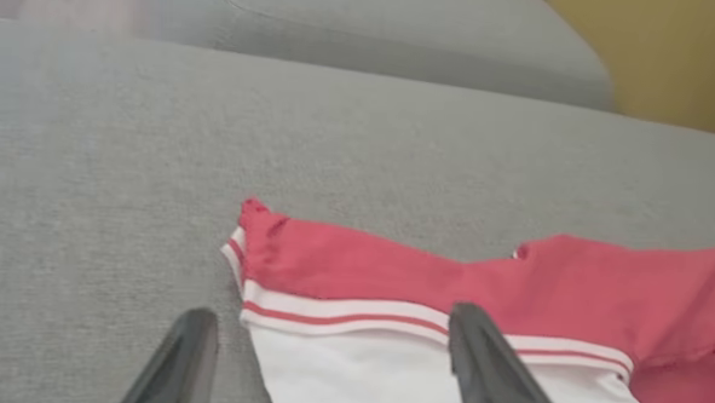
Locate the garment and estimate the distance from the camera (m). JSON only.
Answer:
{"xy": [704, 381], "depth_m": 0.265}

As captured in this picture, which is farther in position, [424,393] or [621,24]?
[621,24]

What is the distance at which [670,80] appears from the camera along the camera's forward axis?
31.21 inches

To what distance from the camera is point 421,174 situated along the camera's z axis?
345 mm

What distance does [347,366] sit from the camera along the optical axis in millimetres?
210

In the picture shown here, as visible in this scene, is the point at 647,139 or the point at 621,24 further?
the point at 621,24

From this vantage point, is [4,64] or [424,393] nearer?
[424,393]

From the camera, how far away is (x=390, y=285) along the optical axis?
239mm

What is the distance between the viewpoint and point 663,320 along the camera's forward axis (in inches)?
10.07

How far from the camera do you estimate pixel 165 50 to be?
0.404m

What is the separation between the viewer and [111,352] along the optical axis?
19.8cm

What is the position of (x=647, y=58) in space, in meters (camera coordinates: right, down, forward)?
(0.384, -0.187, 0.824)

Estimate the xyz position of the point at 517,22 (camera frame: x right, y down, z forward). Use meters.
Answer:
(0.200, -0.223, 0.783)

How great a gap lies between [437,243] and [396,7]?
45.9cm

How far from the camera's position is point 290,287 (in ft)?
0.742

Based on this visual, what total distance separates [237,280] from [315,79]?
0.753 ft

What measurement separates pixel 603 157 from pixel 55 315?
385mm

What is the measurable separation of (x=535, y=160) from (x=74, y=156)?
0.284 meters
